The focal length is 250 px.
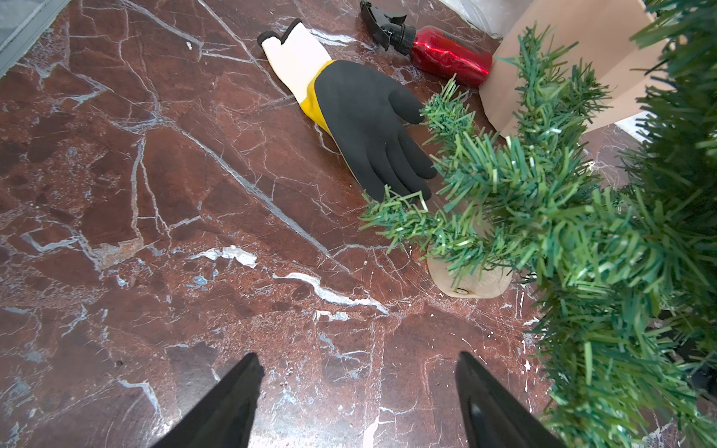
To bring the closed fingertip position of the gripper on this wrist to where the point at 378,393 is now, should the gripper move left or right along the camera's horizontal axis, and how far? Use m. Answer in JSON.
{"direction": "right", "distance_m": 0.022}

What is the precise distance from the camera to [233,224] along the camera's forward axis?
24.1 cm

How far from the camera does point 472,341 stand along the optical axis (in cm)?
30.0

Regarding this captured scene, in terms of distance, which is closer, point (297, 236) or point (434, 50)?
point (297, 236)

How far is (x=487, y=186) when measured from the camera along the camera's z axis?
0.130 metres

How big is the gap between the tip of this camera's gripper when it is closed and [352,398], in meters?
0.184

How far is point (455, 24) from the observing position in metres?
0.421

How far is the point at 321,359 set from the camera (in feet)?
0.791

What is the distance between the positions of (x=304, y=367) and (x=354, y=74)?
301mm

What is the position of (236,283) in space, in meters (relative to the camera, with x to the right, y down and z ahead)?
(-0.111, 0.052, 0.231)

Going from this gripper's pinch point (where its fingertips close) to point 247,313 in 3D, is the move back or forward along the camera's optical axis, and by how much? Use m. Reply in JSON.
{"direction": "forward", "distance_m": 0.133}

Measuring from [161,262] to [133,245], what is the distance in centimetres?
2.5

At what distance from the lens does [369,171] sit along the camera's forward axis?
26.6 cm

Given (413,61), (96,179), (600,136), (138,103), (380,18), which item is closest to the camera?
(96,179)

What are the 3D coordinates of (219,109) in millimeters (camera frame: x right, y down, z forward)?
(-142, -110, 260)

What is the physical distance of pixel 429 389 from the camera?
27.0 centimetres

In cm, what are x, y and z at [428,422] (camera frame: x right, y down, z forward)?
(7.5, 19.5, 26.2)

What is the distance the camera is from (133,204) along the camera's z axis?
8.58 inches

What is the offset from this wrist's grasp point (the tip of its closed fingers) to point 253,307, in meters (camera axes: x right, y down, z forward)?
(-0.095, 0.022, 0.136)

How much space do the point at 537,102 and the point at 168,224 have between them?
0.293 m

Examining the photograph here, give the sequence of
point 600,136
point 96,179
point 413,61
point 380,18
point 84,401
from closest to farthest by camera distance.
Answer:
point 84,401 → point 96,179 → point 380,18 → point 413,61 → point 600,136

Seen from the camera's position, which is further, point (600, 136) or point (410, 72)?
point (600, 136)

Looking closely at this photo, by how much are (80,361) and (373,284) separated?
24.2cm

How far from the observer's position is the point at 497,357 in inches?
12.10

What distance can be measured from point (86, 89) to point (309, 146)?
0.199 metres

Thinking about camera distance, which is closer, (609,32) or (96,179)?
(96,179)

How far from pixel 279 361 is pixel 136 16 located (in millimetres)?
348
